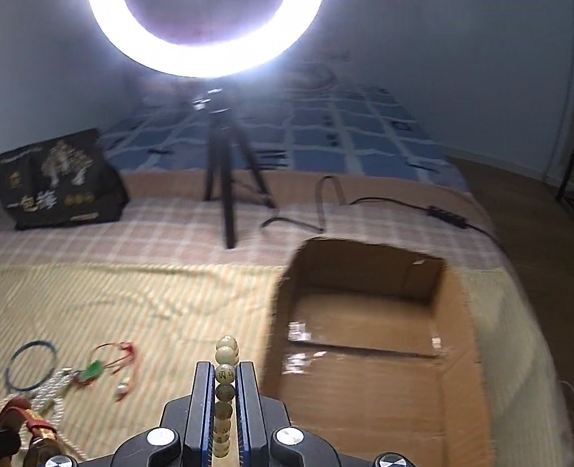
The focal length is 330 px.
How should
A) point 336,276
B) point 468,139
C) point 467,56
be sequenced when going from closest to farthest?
point 336,276, point 467,56, point 468,139

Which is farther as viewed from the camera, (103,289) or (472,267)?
(472,267)

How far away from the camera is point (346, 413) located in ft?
0.813

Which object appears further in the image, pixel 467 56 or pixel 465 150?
pixel 465 150

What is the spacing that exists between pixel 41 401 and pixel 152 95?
1.104 metres

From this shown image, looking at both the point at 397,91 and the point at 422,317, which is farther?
the point at 397,91

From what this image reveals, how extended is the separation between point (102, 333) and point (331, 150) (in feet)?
1.979

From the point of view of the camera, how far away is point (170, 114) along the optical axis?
99.8cm

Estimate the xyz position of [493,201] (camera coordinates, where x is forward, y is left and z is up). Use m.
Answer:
(1.315, -0.950, 0.182)

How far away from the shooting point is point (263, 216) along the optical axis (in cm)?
48.8

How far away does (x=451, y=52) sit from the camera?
1.334m

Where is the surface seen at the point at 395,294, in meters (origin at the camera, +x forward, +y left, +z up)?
(0.354, -0.122, -0.063)

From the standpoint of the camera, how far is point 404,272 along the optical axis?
1.116 feet

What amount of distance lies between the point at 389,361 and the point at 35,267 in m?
0.468

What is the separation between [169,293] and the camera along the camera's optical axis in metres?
0.353

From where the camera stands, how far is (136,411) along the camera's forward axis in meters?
0.237

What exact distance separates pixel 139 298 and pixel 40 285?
0.162 meters

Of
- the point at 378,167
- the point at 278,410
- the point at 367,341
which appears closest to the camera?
the point at 278,410

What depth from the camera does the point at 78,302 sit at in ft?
1.097

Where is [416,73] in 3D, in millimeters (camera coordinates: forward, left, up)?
(1436, -668, 799)

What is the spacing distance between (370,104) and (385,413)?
110.8cm

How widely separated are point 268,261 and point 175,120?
72.3cm

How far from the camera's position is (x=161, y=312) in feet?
1.083
